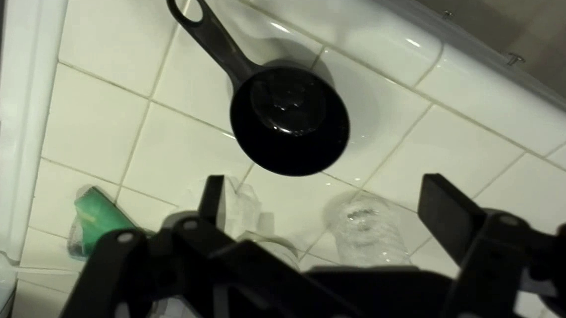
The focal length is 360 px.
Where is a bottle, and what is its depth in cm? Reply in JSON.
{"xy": [369, 242], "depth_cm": 34.2}
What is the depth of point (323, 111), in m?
0.305
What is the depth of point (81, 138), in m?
0.351
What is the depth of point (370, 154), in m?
0.349
